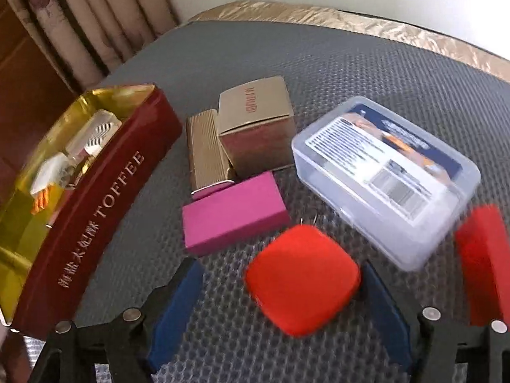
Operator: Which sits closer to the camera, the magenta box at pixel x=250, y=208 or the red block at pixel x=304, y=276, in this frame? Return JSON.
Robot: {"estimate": "red block"}
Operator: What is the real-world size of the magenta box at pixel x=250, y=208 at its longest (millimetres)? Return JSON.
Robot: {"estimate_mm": 62}
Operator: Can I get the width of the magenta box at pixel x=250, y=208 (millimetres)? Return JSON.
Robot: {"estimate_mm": 33}
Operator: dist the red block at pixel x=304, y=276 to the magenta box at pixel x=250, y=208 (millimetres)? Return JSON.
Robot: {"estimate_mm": 53}
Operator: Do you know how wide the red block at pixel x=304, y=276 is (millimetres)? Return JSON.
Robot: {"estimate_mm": 46}
